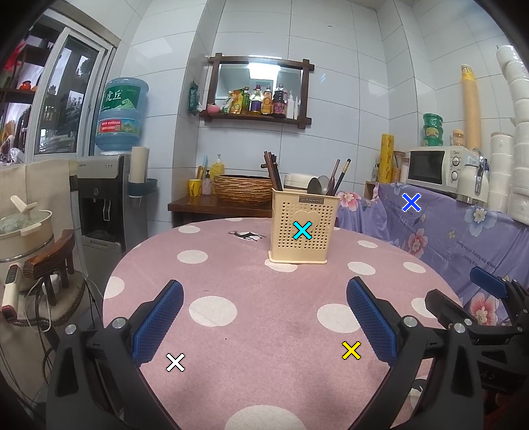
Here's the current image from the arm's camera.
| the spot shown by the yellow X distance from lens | 20.0 centimetres |
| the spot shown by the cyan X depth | 42.2 centimetres |
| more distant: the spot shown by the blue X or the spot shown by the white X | the spot shown by the blue X |
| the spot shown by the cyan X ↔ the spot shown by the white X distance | 34.0 centimetres |
